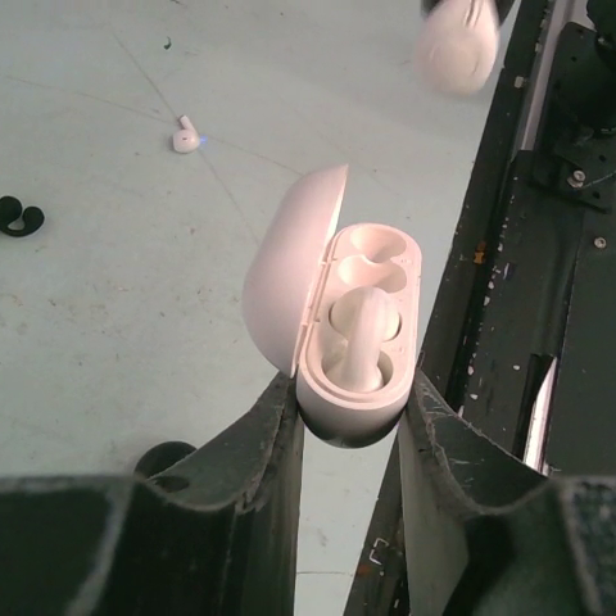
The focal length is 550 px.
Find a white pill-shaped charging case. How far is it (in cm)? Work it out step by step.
Position in the image: (329, 295)
Edge pixels: (243, 300), (417, 310)
Span in pixels = √((417 - 243)² + (310 - 300)²) = 174 px
True span ≈ 4.0 cm
Depth = focal length × true span / span in pixels = 550 × 4.0 / 174 = 12.6 cm
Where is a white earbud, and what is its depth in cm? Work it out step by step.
Position in the image: (458, 39)
Edge pixels: (417, 47), (497, 47)
Span in pixels = 497 - 417 = 80 px
True span ≈ 1.5 cm
Depth = focal length × true span / span in pixels = 550 × 1.5 / 80 = 10.3 cm
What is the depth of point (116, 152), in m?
0.370
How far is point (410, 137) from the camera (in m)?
0.431
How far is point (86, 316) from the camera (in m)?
0.325
